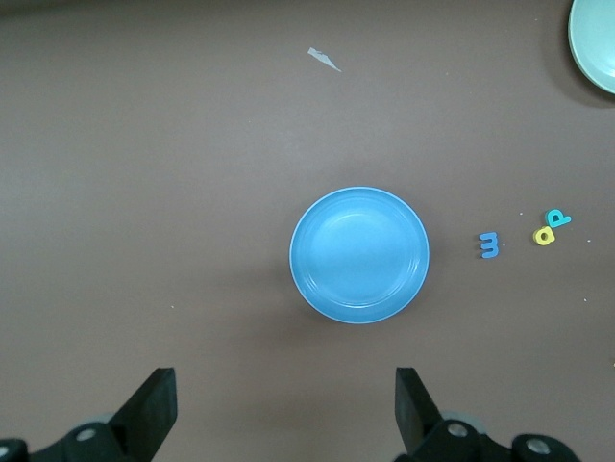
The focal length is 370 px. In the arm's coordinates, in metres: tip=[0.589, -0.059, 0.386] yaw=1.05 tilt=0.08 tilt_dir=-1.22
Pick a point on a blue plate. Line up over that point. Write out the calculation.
Blue plate: pixel (359, 244)
Where the gripper would land: (316, 239)
Error right in the image ≈ 0.064 m
Error up in the image ≈ -0.008 m
Image right, in the arm's axes = (cos(yaw), sin(yaw)) = (cos(1.05), sin(1.05)) = (0.498, 0.867)
Image up, in the arm's axes = (-sin(yaw), cos(yaw)) = (-0.867, 0.498)
Move = error right × image right + error up × image up = 0.064 × (0.498, 0.867) + (-0.008) × (-0.867, 0.498) = (0.039, 0.052) m
New position = tip + move = (0.589, -0.059) + (0.039, 0.052) = (0.628, -0.007) m
Distance to move = √(0.039² + 0.052²) = 0.065 m
Already lined up (within 0.02 m)? 0.065 ≥ 0.02, so no
